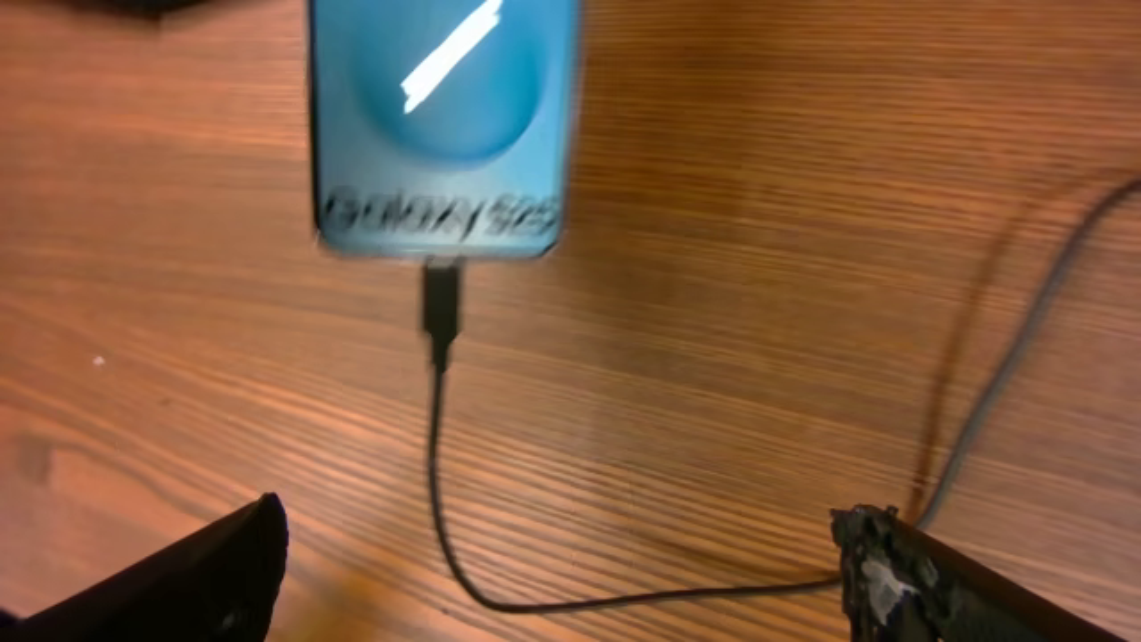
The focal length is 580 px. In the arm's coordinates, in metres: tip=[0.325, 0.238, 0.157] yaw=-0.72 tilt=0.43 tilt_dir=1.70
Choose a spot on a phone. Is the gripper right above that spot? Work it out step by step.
Phone: at (441, 74)
Where the gripper would land: (695, 346)
Offset right in the image ~ -0.046 m
Offset up in the image ~ 0.086 m
Image right, in the arm's axes = (cos(yaw), sin(yaw)) = (cos(-0.72), sin(-0.72)) = (0.752, -0.659)
Image up, in the arm's axes = (-sin(yaw), cos(yaw)) = (0.659, 0.752)
Move = offset right * image right + offset up * image up = -0.046 * (0.752, -0.659) + 0.086 * (0.659, 0.752) = (0.022, 0.095) m
Target = tip + move = (0.325, 0.238) + (0.022, 0.095) = (0.347, 0.333) m
Distance to move = sqrt(0.022**2 + 0.095**2) = 0.098 m
Lined up (within 0.02 m)? 0.098 >= 0.02, so no
